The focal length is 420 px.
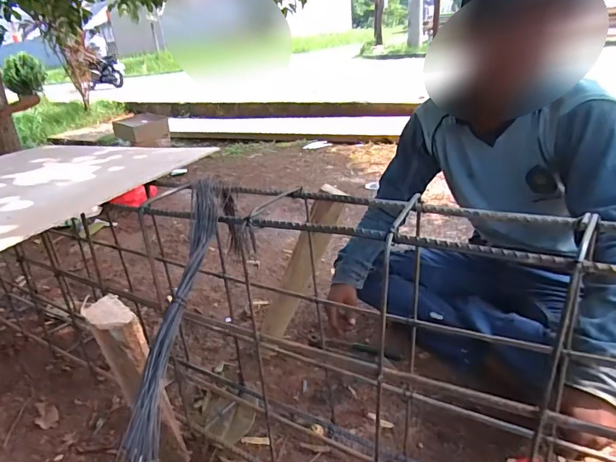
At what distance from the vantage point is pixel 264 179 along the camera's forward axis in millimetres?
2533

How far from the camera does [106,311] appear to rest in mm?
469

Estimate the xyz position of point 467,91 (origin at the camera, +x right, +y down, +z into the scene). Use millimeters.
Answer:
(347, -307, 956)

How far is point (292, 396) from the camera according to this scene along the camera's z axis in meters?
0.930

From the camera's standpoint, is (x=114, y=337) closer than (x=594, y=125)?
Yes

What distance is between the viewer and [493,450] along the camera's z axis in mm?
804

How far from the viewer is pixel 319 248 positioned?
876mm

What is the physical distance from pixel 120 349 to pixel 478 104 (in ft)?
2.826

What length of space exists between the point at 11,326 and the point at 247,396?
0.827 m

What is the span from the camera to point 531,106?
0.874 m

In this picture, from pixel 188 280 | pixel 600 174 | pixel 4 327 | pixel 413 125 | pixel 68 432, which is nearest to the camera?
pixel 188 280

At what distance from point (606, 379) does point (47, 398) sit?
3.674 feet

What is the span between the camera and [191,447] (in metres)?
0.815

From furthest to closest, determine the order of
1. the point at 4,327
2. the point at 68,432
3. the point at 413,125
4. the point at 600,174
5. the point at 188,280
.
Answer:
the point at 4,327 > the point at 413,125 > the point at 68,432 > the point at 600,174 > the point at 188,280

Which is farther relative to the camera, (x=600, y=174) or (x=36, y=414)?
(x=36, y=414)

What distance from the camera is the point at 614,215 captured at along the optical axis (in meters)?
0.732

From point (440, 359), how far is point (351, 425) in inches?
10.81

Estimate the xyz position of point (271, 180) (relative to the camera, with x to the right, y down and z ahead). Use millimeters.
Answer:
(-224, -307, 2536)

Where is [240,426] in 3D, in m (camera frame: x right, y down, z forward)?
(-0.141, 0.402, 0.854)

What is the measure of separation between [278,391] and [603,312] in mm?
623

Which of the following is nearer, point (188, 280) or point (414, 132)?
point (188, 280)

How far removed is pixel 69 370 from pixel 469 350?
0.975 m

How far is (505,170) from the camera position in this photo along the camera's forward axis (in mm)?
950
